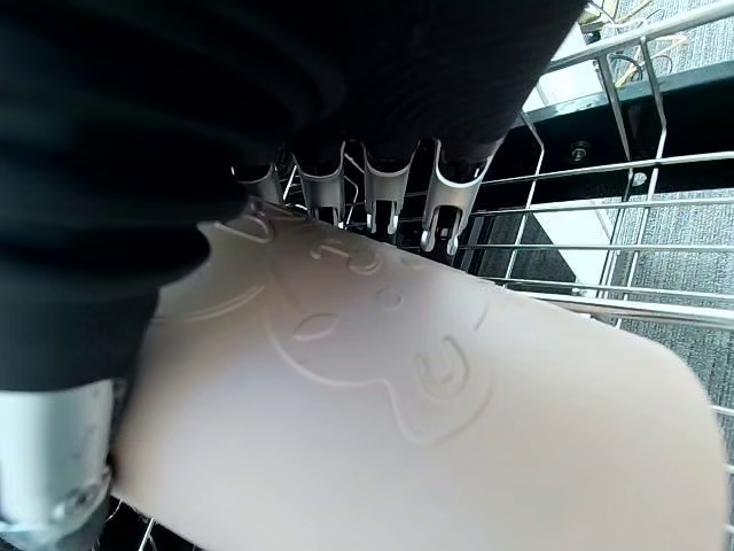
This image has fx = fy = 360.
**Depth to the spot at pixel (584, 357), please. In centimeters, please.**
7.2 centimeters.

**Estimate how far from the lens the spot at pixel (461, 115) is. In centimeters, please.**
6.7 centimeters.

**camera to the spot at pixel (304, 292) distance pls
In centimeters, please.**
8.0 centimeters.

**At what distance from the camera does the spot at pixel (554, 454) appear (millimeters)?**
64 millimeters.

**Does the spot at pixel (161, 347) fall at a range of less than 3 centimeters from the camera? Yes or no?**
No.

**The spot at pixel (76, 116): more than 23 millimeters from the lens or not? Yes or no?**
Yes.

